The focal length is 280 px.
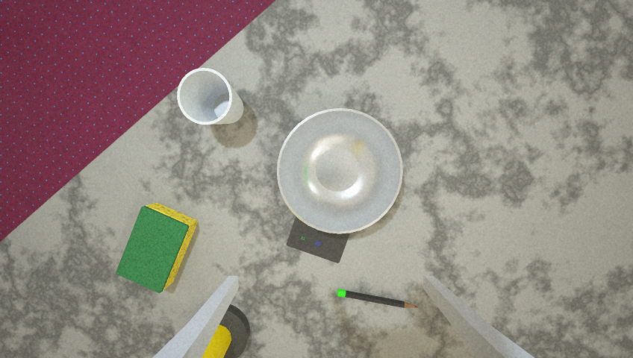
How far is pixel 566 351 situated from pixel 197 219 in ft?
1.98

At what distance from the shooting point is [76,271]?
1.444 ft

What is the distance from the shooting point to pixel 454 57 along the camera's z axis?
39.6cm

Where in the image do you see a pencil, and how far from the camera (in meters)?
(374, 299), 0.421 meters

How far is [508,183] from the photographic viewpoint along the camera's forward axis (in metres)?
0.41

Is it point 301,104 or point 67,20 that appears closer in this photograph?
point 301,104

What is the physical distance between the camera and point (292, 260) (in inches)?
16.90

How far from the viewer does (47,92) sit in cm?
115.1

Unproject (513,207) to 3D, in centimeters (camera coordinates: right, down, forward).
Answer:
(29.1, 4.3, 41.3)

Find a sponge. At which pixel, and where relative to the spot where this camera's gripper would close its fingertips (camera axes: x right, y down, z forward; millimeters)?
(156, 247), offset (-236, 39, 239)

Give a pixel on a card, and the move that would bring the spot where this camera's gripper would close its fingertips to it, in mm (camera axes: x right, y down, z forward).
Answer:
(317,242), offset (-7, 38, 267)

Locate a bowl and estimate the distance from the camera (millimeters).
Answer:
(340, 171), 411 millimeters

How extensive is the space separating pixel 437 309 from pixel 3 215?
172.1cm

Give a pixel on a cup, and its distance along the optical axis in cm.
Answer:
(208, 98), 38.8 cm

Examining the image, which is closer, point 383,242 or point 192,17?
point 383,242

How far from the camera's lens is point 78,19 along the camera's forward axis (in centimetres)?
112.0

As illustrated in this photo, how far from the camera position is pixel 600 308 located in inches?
16.65

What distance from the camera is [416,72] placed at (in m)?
0.40

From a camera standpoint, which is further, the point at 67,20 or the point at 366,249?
the point at 67,20

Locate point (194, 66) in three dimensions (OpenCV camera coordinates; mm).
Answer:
(-492, -456, 1125)

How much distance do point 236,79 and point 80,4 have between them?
1.22m

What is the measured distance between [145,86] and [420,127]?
1162 millimetres
